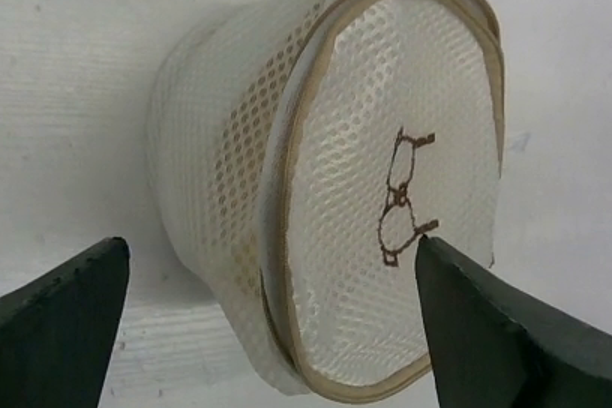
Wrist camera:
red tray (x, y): No red tray in view.
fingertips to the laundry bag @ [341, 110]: 0.062 m.
